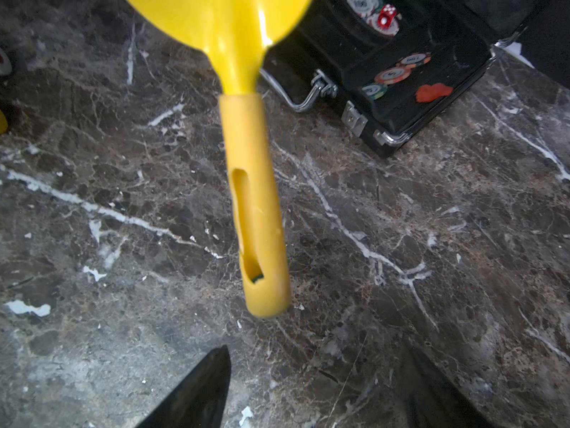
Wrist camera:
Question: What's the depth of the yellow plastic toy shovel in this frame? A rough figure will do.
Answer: 83 millimetres

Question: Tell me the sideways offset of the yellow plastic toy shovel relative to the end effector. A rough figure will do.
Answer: left: 28 millimetres

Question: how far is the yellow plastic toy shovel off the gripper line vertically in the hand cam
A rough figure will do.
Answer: up: 106 millimetres

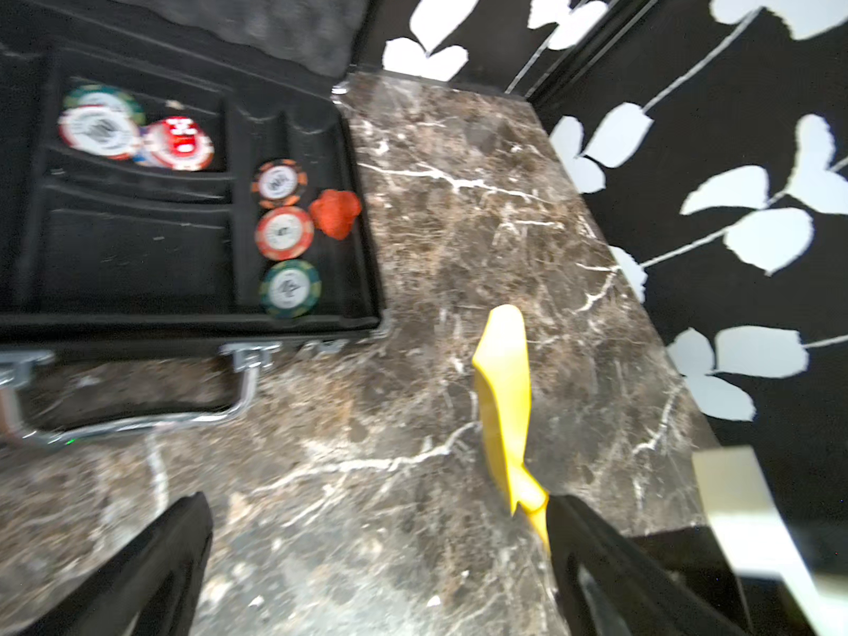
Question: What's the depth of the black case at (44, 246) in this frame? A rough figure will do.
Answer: 190 millimetres

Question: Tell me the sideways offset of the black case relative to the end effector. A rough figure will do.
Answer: left: 177 millimetres

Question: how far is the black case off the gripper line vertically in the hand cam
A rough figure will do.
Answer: up: 30 millimetres

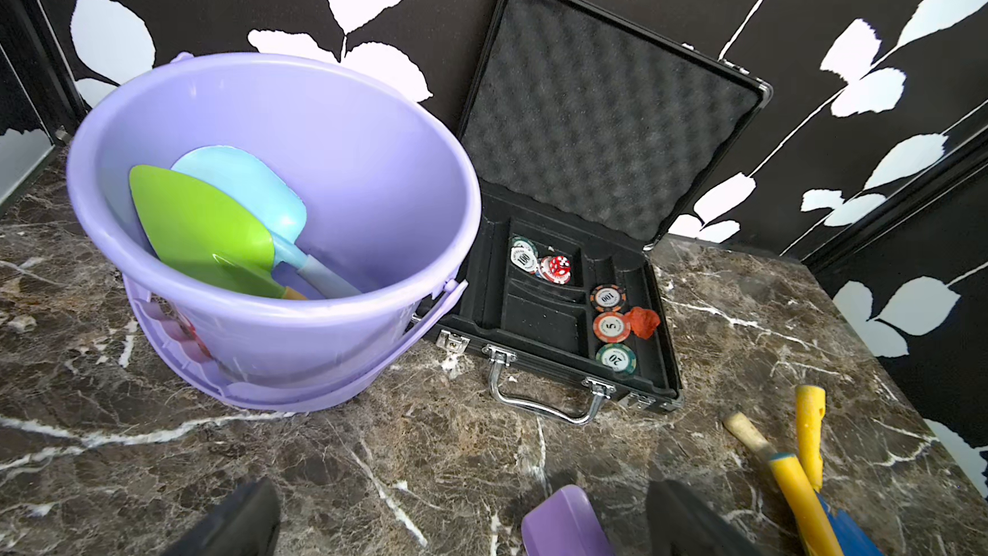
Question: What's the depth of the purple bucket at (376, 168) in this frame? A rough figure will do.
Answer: 317 millimetres

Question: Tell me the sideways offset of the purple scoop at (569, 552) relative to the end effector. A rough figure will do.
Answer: right: 82 millimetres

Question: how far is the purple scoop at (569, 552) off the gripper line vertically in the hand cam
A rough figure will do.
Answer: down: 210 millimetres

